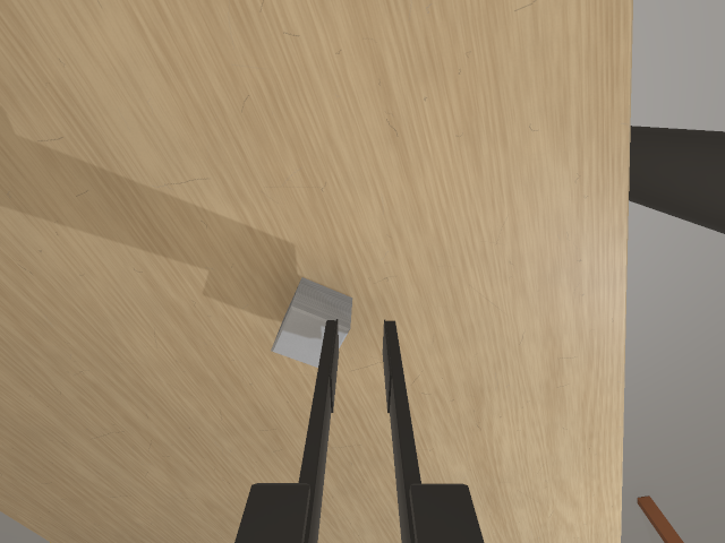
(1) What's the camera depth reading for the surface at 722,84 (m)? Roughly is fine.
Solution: 0.85 m.
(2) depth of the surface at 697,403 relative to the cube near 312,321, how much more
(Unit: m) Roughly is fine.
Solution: 1.25 m.
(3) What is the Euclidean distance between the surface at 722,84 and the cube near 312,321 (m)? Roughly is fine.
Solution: 1.32 m.
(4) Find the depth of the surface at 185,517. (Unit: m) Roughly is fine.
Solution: 0.31 m.
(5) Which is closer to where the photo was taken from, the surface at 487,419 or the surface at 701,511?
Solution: The surface at 487,419.
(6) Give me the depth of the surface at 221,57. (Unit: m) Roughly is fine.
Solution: 0.14 m.
